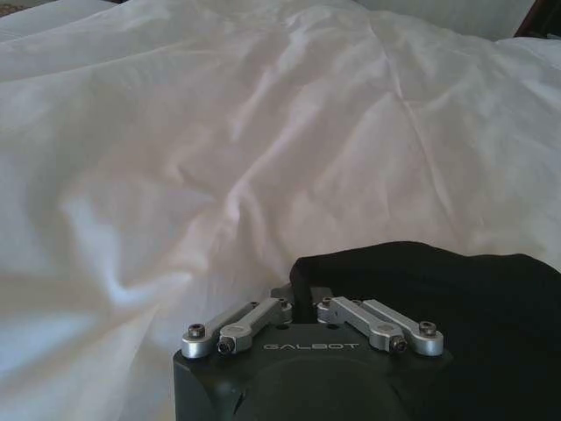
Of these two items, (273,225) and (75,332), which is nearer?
(75,332)

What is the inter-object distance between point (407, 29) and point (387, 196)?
0.844 meters

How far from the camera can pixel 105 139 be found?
0.277 metres

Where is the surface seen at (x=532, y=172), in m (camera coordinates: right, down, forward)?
(0.301, -0.051, 0.411)

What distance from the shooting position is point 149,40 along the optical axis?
0.448 meters

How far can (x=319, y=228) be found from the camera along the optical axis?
0.262m

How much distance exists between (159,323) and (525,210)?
0.353 metres

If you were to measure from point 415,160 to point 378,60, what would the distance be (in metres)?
0.345

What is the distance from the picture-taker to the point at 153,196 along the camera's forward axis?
253 millimetres

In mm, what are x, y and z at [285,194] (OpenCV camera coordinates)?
(3, -17, 285)

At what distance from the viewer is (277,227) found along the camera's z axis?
0.250 metres

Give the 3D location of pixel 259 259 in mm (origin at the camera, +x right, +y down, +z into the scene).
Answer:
(-14, 29, 223)

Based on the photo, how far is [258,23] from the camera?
0.704 m

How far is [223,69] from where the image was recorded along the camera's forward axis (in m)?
0.450

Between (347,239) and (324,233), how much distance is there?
18mm

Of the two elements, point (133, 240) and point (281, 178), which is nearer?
point (133, 240)

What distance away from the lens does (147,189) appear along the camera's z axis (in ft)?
0.842

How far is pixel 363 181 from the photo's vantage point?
1.058 feet

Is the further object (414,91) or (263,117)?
(414,91)

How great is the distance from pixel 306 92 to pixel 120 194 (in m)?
0.292

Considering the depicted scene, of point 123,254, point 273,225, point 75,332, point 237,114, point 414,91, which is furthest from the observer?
point 414,91

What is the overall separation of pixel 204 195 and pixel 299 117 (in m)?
0.174

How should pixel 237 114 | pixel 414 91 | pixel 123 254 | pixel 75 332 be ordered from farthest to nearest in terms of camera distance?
pixel 414 91, pixel 237 114, pixel 123 254, pixel 75 332
